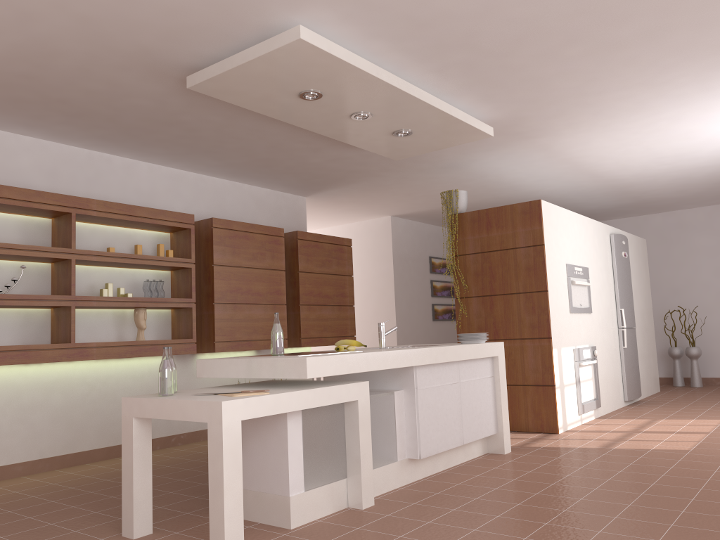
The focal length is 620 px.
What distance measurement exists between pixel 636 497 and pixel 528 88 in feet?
8.56

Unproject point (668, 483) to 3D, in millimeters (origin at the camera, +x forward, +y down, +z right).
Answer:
(3454, 1182, 1708)

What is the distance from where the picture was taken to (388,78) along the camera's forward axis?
3.67m

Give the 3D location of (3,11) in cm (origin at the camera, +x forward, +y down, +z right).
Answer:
(297, -123, -170)

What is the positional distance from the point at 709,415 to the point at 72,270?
18.8ft

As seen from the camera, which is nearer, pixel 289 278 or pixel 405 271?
pixel 289 278

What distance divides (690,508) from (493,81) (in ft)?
8.85

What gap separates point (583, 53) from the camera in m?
3.71

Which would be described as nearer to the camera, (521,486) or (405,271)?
(521,486)

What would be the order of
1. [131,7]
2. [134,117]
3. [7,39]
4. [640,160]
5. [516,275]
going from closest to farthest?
1. [131,7]
2. [7,39]
3. [134,117]
4. [516,275]
5. [640,160]

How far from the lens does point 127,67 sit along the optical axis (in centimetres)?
363

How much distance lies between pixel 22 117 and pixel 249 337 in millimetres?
2585

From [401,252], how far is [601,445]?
14.6 ft

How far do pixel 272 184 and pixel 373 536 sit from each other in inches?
172

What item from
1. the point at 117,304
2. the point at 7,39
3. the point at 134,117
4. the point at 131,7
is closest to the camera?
the point at 131,7

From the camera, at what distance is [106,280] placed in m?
5.03

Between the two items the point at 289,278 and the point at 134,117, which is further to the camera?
the point at 289,278

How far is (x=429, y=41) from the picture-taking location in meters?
3.47

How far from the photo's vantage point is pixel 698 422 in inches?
217

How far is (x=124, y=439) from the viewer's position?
9.73 feet

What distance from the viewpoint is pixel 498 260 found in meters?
5.63

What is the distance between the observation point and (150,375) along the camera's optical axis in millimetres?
5338

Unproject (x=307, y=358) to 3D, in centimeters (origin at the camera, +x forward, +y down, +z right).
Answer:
(293, 42, -25)
